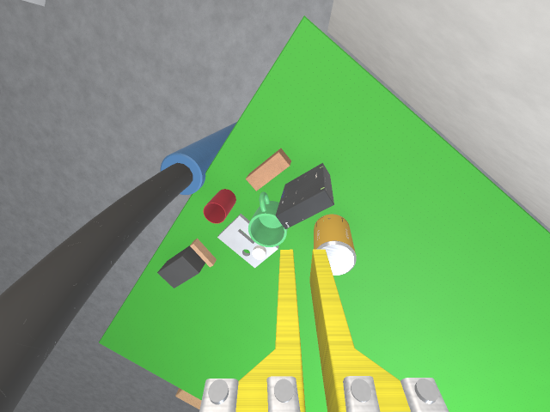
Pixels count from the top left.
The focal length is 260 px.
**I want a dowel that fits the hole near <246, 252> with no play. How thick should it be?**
2 cm.

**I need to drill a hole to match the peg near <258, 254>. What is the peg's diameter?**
3 cm.

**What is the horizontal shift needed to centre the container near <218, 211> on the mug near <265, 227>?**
11 cm.

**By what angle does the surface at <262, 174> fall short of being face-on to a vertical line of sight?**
0°.

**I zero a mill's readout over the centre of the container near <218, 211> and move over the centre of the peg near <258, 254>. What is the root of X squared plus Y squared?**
14 cm.

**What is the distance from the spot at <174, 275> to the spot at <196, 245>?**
9 cm.

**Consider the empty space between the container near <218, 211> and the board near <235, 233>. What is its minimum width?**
2 cm.

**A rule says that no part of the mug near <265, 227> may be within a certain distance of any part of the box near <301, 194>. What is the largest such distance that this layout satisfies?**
3 cm.

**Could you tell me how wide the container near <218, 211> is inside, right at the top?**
4 cm.

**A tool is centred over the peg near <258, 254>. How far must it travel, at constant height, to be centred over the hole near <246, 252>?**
3 cm.

